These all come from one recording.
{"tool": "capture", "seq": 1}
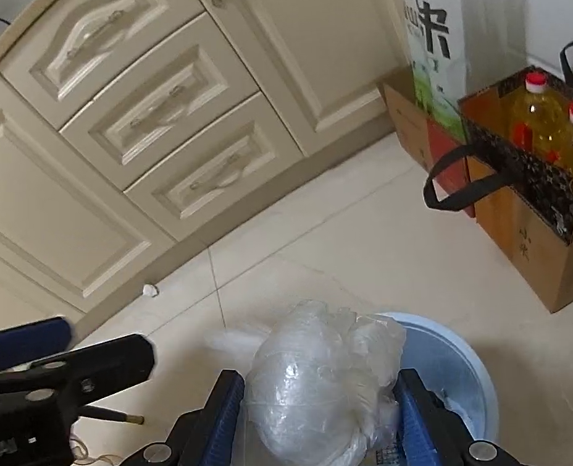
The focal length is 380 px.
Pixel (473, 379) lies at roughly 32 centimetres from the camera.
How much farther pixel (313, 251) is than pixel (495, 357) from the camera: 33 centimetres.
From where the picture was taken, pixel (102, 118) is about 72 centimetres away.
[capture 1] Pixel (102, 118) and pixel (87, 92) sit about 7 centimetres from each other.
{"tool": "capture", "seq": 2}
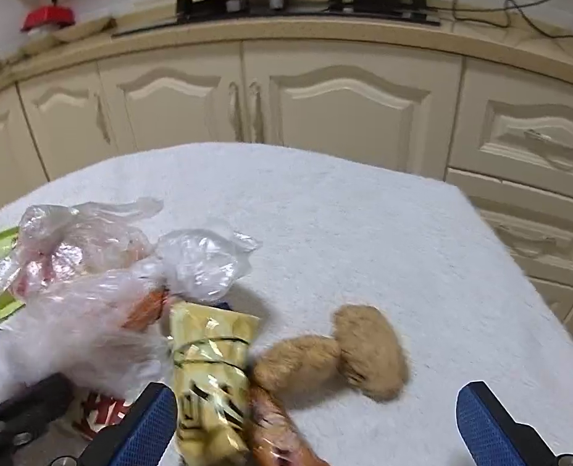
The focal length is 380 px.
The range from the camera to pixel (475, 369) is 15 centimetres.
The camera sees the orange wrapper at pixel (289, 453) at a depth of 12 centimetres.
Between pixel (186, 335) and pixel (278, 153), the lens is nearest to pixel (186, 335).
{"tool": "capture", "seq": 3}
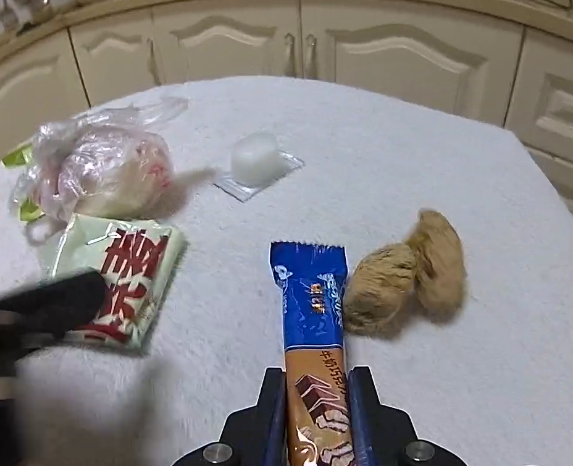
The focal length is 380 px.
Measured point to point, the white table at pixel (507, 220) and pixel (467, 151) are 7 centimetres apart.
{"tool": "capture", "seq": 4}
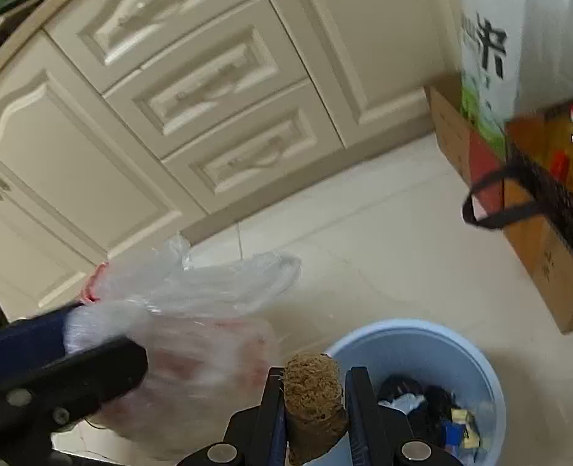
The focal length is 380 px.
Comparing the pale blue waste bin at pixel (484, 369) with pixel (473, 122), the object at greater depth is pixel (473, 122).
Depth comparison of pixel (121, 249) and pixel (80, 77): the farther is pixel (121, 249).
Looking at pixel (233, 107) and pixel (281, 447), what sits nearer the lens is pixel (281, 447).
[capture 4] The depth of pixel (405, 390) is 49 centimetres.
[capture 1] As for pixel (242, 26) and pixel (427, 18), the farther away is pixel (242, 26).
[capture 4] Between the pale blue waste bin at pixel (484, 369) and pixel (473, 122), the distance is 50 centimetres.
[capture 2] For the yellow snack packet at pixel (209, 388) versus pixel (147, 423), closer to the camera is pixel (147, 423).
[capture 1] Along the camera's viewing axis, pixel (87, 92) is 67 centimetres out.
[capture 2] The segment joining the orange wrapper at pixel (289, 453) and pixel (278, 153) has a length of 26 centimetres.
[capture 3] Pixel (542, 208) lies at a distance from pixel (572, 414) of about 12 centimetres.
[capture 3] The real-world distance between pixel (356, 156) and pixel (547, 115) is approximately 52 centimetres.
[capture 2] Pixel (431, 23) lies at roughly 59 centimetres from the camera.
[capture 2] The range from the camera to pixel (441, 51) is 54 centimetres.
